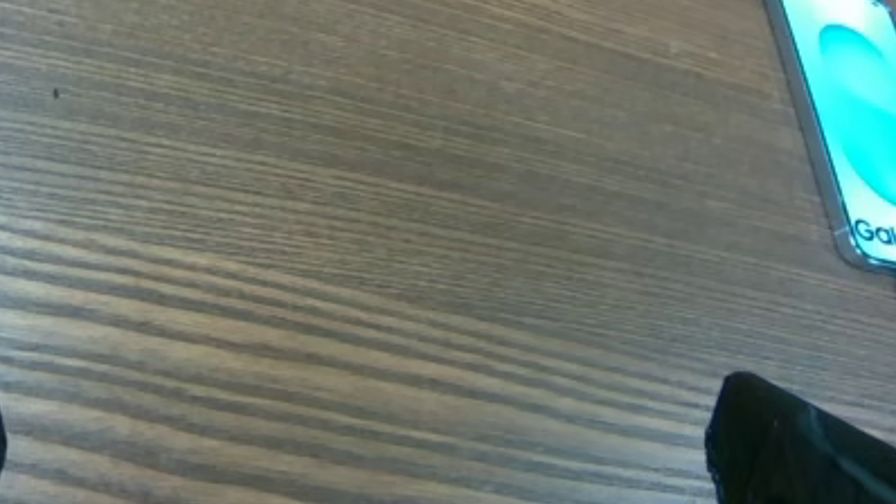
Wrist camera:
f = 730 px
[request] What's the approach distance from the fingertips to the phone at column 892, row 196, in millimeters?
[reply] 176 mm
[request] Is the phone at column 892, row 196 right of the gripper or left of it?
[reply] right
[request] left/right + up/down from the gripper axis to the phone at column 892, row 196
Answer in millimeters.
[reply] right: 207 mm, down: 67 mm
